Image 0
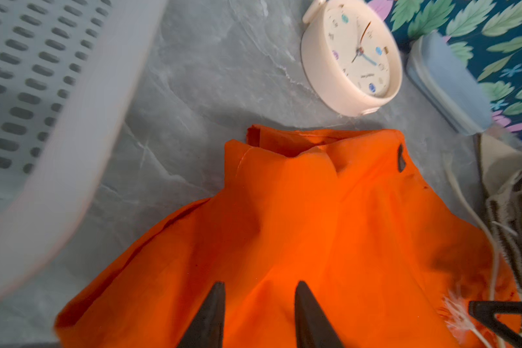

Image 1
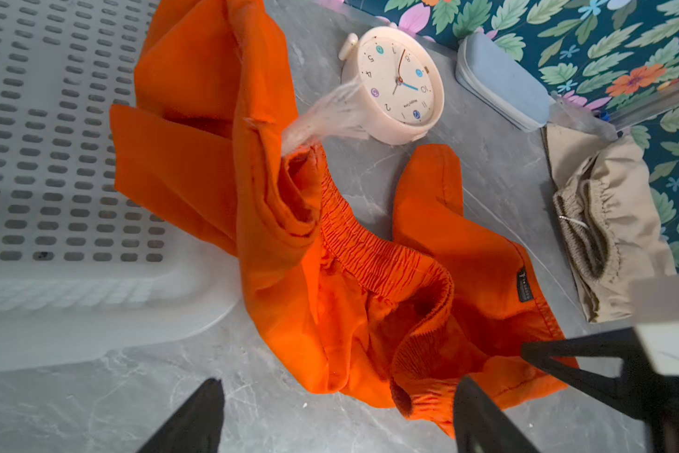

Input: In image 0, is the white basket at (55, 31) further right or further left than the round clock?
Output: left
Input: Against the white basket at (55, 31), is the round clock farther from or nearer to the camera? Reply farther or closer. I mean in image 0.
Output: farther
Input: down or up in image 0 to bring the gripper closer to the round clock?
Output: up
